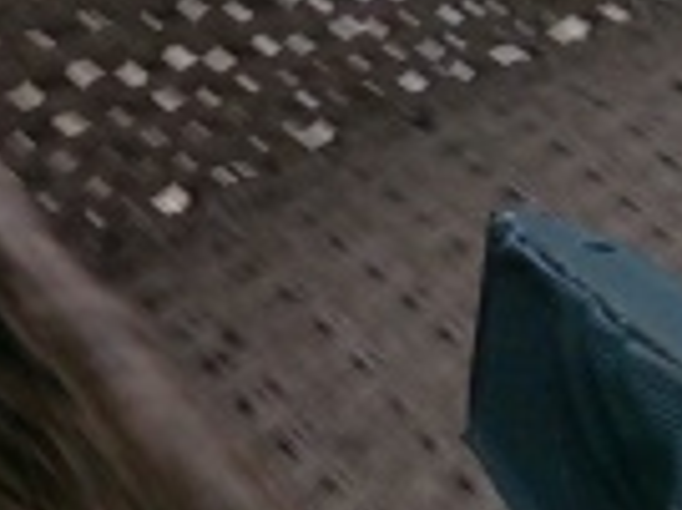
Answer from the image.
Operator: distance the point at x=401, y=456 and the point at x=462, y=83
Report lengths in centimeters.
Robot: Just about 11.5 cm.
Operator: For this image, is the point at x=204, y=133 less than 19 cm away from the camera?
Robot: no
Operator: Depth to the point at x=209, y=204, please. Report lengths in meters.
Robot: 0.255 m, roughly.
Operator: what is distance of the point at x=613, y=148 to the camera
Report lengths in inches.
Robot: Approximately 12.2 in.
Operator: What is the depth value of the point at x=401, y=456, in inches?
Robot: Close to 9.1 in.
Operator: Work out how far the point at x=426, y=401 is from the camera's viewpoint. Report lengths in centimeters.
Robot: 24.2 cm from the camera.
